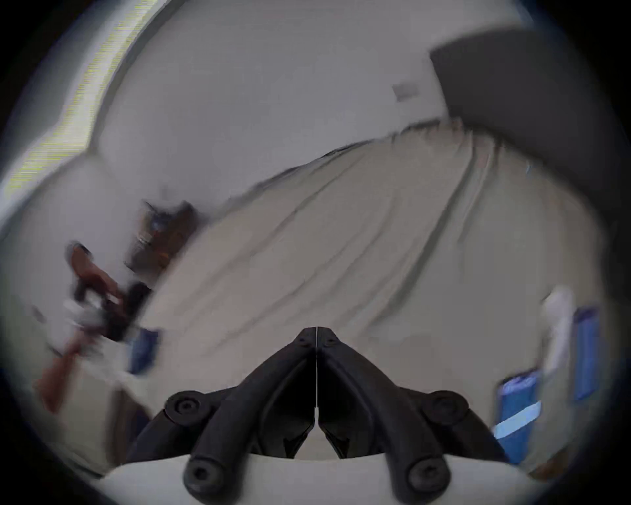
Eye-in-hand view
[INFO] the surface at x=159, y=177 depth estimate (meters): 1.316
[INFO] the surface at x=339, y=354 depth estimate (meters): 0.078
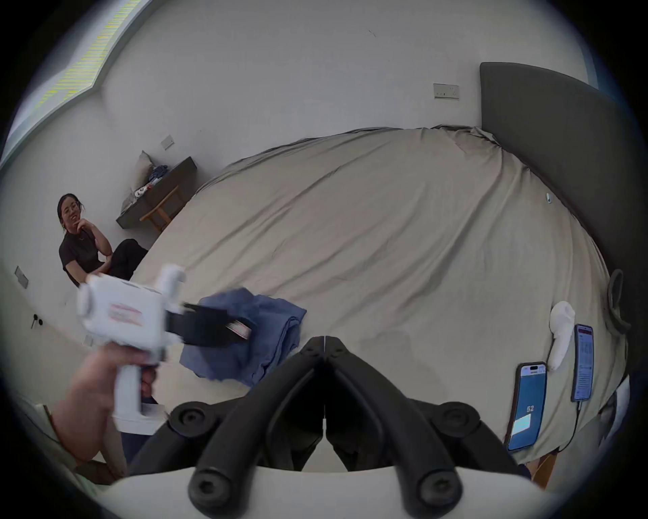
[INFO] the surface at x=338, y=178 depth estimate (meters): 0.646
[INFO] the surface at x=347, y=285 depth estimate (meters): 0.360
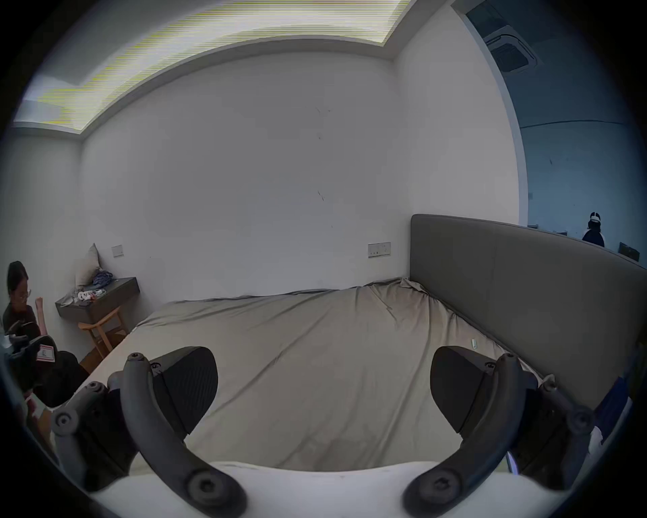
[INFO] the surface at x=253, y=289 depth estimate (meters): 1.282
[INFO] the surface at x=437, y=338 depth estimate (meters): 0.701
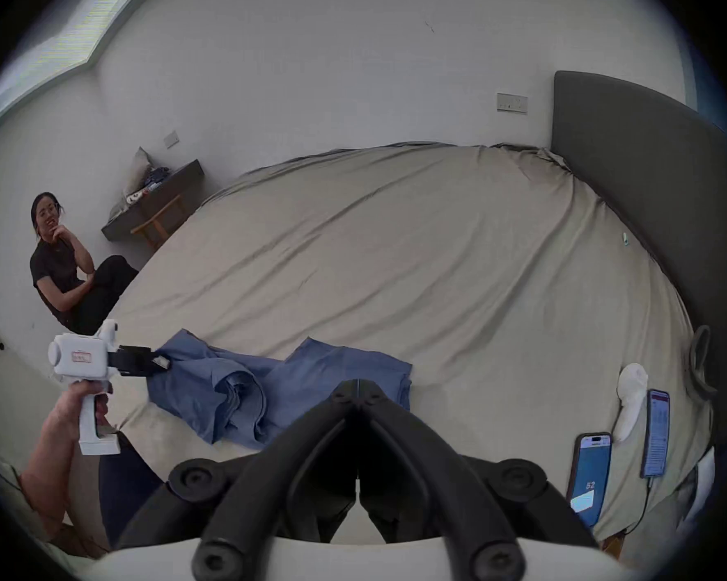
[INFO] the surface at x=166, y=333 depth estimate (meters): 0.449
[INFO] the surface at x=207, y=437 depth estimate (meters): 0.264
